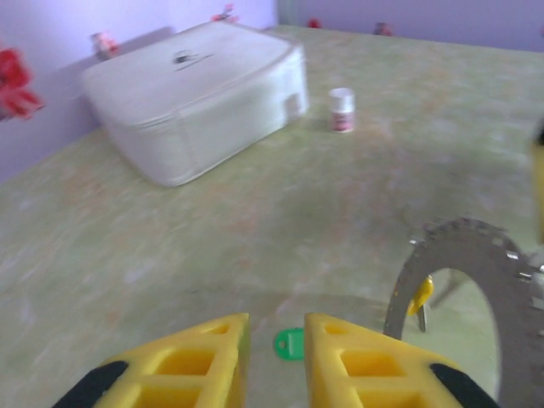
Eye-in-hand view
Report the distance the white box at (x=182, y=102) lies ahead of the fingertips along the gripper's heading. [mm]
About 299 mm, forward only.
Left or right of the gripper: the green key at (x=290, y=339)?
It's right for the green key at (x=290, y=339).
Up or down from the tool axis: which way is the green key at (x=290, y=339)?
To aim directly at the green key at (x=290, y=339), the end effector must shift, in its own frame, down.
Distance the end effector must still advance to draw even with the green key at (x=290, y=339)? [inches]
Still 4 in.
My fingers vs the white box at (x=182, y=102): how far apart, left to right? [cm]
10 cm left to line up with the white box at (x=182, y=102).
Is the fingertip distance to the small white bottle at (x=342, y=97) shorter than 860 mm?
yes
